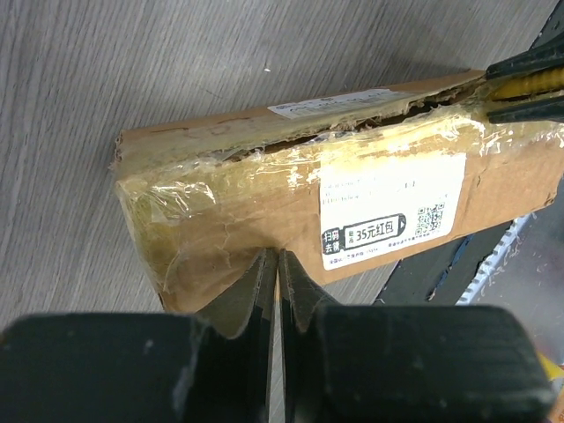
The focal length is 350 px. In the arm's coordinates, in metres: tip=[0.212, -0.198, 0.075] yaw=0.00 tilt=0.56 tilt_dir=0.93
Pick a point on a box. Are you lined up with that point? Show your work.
Box: pixel (355, 181)
Where the gripper would land: (235, 198)
Offset right in the picture ≈ 0.034 m
Offset up in the picture ≈ 0.031 m
Picture right, in the arm's axes = (cos(yaw), sin(yaw)) = (cos(0.00), sin(0.00)) = (1.000, 0.000)
Picture up, in the arm's axes = (-sin(yaw), cos(yaw)) = (0.000, 1.000)
Move = offset right × picture right + offset up × picture up = 0.034 × (1.000, 0.000) + 0.031 × (0.000, 1.000) = (0.034, 0.031) m
New position = tip + move = (0.212, -0.198) + (0.034, 0.031) = (0.246, -0.167) m
Distance to move = √(0.034² + 0.031²) = 0.046 m
Lined up (within 0.02 m)? 0.046 ≥ 0.02, so no
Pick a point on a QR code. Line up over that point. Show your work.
QR code: pixel (429, 216)
Where the gripper would land: (235, 198)
Offset right in the picture ≈ 0.078 m
Offset up in the picture ≈ 0.008 m, ignoring height (the point only appears below the landing spot because of the viewpoint)
Picture right, in the arm's axes = (cos(yaw), sin(yaw)) = (cos(0.00), sin(0.00)) = (1.000, 0.000)
Picture up, in the arm's axes = (-sin(yaw), cos(yaw)) = (0.000, 1.000)
Move = offset right × picture right + offset up × picture up = 0.078 × (1.000, 0.000) + 0.008 × (0.000, 1.000) = (0.078, 0.008) m
New position = tip + move = (0.212, -0.198) + (0.078, 0.008) = (0.290, -0.190) m
Distance to move = √(0.078² + 0.008²) = 0.078 m
Lined up already (within 0.02 m)? 0.078 ≥ 0.02, so no
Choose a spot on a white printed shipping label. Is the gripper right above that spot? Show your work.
White printed shipping label: pixel (397, 206)
Where the gripper would land: (235, 198)
Offset right in the picture ≈ 0.057 m
Offset up in the picture ≈ 0.016 m, ignoring height (the point only appears below the landing spot because of the viewpoint)
Picture right, in the arm's axes = (cos(yaw), sin(yaw)) = (cos(0.00), sin(0.00)) = (1.000, 0.000)
Picture up, in the arm's axes = (-sin(yaw), cos(yaw)) = (0.000, 1.000)
Move = offset right × picture right + offset up × picture up = 0.057 × (1.000, 0.000) + 0.016 × (0.000, 1.000) = (0.057, 0.016) m
New position = tip + move = (0.212, -0.198) + (0.057, 0.016) = (0.269, -0.182) m
Distance to move = √(0.057² + 0.016²) = 0.059 m
Lined up (within 0.02 m)? 0.059 ≥ 0.02, so no
